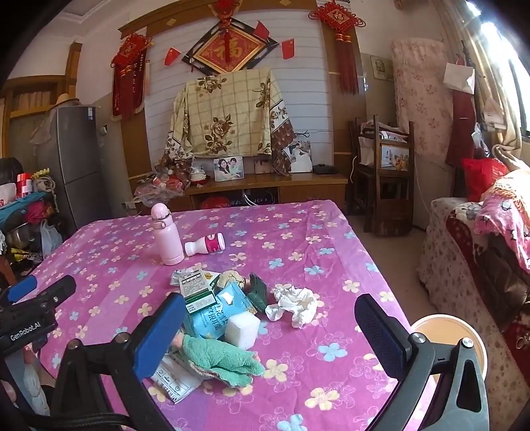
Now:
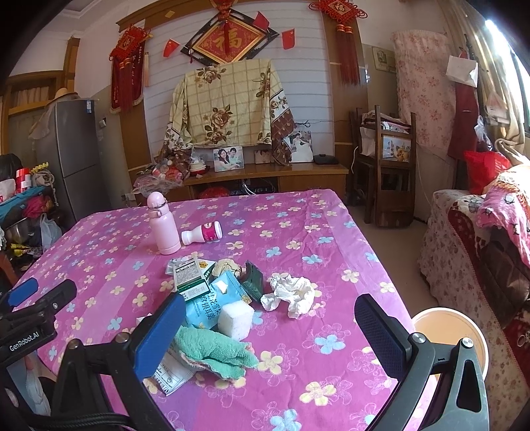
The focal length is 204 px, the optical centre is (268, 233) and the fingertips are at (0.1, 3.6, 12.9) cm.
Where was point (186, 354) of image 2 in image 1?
[195, 364]
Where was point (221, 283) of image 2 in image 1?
[227, 294]
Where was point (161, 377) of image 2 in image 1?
[169, 386]
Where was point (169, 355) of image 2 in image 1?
[177, 365]
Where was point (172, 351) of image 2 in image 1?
[180, 361]
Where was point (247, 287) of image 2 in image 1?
[252, 299]
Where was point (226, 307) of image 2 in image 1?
[232, 318]
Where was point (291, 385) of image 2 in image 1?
[296, 391]
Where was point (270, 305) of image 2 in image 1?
[274, 316]
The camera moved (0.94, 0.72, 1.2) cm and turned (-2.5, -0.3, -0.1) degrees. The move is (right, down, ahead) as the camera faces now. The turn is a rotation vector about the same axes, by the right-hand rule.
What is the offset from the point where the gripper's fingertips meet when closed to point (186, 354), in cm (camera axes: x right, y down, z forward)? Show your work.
Same point in image 1: (195, 364)
Lens distortion: too large to triangulate
Depth ≈ 20.5 cm
Right of the camera ≈ -10.1 cm
Down from the camera ≈ 15.0 cm
From the fingertips = (right, down, depth) - fingertips = (-10.1, 15.0, 20.5) - (0.1, 3.6, 12.9) = (-10.2, 11.4, 7.6) cm
Between the fingers? no
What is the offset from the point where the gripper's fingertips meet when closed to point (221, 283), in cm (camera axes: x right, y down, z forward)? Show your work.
Same point in image 1: (227, 294)
Lens distortion: small
Without the rotation = (227, 294) rotated by (2.5, 0.3, 0.1) degrees = (228, 284)
Parallax in x = 228 - 221 = 7 px, too small to triangulate
Depth ≈ 32.9 cm
Right of the camera ≈ -7.9 cm
Down from the camera ≈ 8.3 cm
From the fingertips = (right, down, depth) - fingertips = (-7.9, 8.3, 32.9) - (0.1, 3.6, 12.9) = (-8.0, 4.7, 20.0) cm
Between the fingers? no
